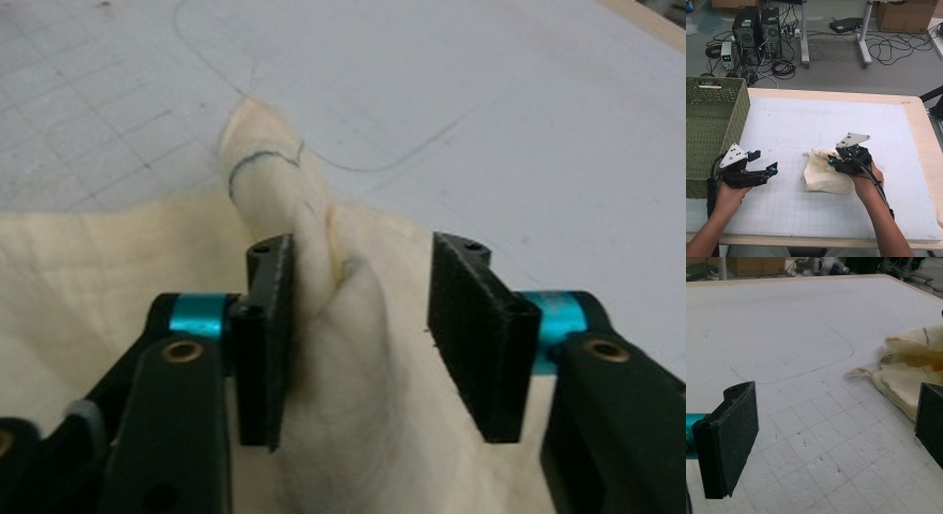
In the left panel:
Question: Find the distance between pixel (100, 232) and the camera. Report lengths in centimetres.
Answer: Depth: 15.5 centimetres.

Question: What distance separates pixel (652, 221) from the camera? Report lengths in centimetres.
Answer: Roughly 21.0 centimetres from the viewpoint.

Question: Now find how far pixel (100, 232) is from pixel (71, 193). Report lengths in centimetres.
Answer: roughly 2.5 centimetres

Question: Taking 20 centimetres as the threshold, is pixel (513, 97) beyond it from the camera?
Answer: yep

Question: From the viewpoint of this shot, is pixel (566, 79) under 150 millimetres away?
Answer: nope

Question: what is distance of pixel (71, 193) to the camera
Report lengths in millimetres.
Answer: Roughly 167 millimetres from the viewpoint.

